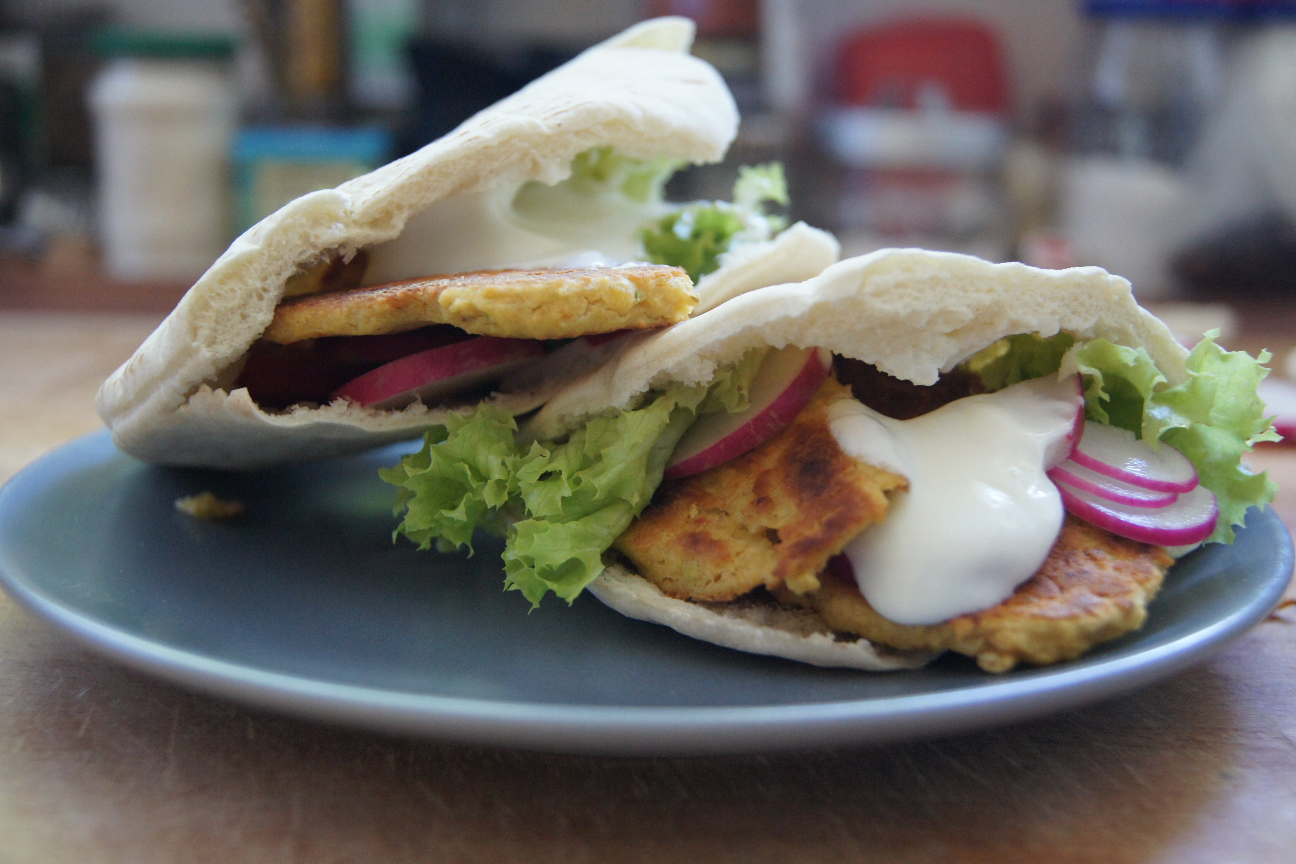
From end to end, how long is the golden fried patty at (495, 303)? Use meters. about 0.079 meters
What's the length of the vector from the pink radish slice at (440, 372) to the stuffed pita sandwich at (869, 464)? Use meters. about 0.089 meters
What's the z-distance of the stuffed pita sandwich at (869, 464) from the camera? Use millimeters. about 293 millimeters
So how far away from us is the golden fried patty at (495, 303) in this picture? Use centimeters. about 30.5 centimeters
